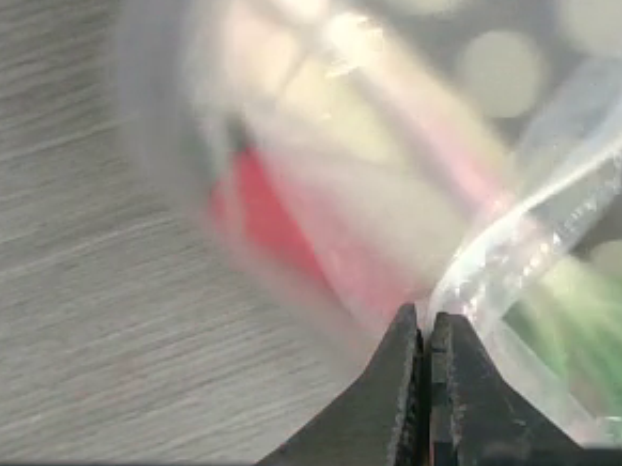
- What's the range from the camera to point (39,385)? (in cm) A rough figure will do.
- 31 cm.
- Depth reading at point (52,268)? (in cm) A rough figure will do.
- 30 cm.
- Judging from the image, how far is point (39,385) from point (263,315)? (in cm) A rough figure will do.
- 8 cm.
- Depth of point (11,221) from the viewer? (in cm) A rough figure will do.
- 30 cm.
